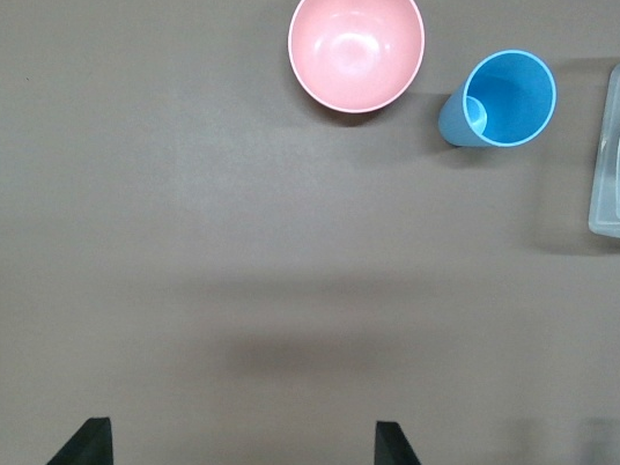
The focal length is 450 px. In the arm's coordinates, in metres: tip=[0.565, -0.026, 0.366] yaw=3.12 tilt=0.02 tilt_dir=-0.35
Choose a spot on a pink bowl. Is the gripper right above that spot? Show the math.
Pink bowl: at (358, 41)
Spot straight below the gripper: (270, 284)
Error right in the image ~ 0.098 m
Error up in the image ~ 0.265 m
Image right, in the arm's axes = (cos(yaw), sin(yaw)) = (cos(3.12), sin(3.12)) = (-1.000, 0.022)
Image up, in the arm's axes = (-sin(yaw), cos(yaw)) = (-0.022, -1.000)
Move = error right * image right + error up * image up = 0.098 * (-1.000, 0.022) + 0.265 * (-0.022, -1.000) = (-0.104, -0.263) m
New position = tip + move = (0.565, -0.026) + (-0.104, -0.263) = (0.461, -0.289) m
Length of the move = sqrt((-0.104)**2 + (-0.263)**2) = 0.283 m
Lined up (within 0.02 m)? 0.283 >= 0.02, so no
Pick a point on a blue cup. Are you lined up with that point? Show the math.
Blue cup: at (503, 103)
Spot straight below the gripper: (270, 284)
Error right in the image ~ 0.246 m
Error up in the image ~ 0.192 m
Image right, in the arm's axes = (cos(yaw), sin(yaw)) = (cos(3.12), sin(3.12)) = (-1.000, 0.022)
Image up, in the arm's axes = (-sin(yaw), cos(yaw)) = (-0.022, -1.000)
Move = error right * image right + error up * image up = 0.246 * (-1.000, 0.022) + 0.192 * (-0.022, -1.000) = (-0.250, -0.187) m
New position = tip + move = (0.565, -0.026) + (-0.250, -0.187) = (0.315, -0.213) m
Length of the move = sqrt((-0.250)**2 + (-0.187)**2) = 0.312 m
Lined up (within 0.02 m)? 0.312 >= 0.02, so no
